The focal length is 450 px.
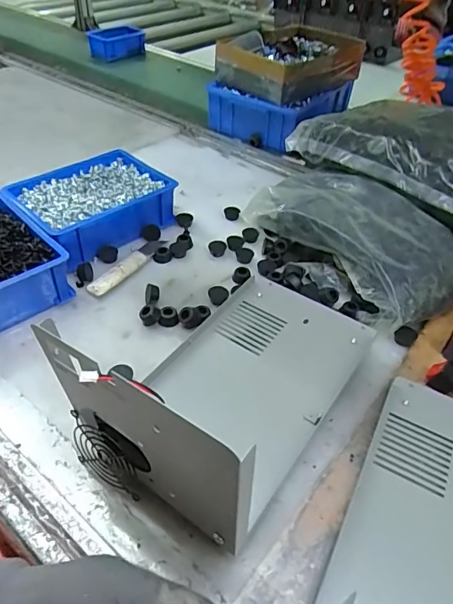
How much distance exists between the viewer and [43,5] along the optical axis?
71.93 inches

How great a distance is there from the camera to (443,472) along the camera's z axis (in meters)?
0.38

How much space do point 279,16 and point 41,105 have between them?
0.87 metres

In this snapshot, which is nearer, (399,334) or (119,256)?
(399,334)

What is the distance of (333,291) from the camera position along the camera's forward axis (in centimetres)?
54.1

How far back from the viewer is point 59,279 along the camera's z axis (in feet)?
1.67

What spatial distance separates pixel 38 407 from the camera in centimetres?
42.6

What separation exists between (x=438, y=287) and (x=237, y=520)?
1.111 feet

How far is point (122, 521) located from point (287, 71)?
0.71 metres

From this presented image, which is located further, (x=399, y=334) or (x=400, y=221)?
(x=400, y=221)

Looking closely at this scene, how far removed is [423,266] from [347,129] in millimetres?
219

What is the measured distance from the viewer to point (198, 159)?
0.82m

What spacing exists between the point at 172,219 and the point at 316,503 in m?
0.43

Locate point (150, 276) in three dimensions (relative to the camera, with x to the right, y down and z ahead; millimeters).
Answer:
(-97, -33, 572)

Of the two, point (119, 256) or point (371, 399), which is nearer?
point (371, 399)

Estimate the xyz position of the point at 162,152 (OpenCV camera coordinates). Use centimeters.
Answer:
(-12.2, -28.5, 84.9)

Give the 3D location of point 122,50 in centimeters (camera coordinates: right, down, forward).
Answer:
(-28.3, -68.8, 122.1)

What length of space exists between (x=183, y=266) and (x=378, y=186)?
0.28 metres

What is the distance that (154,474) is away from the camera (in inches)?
13.30

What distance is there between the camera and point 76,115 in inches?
35.87

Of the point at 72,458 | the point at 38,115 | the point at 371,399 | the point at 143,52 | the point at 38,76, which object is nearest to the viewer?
the point at 72,458

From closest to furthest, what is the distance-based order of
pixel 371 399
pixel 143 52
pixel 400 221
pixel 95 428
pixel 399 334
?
pixel 95 428, pixel 371 399, pixel 399 334, pixel 400 221, pixel 143 52

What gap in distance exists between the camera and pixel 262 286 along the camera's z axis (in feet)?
1.75
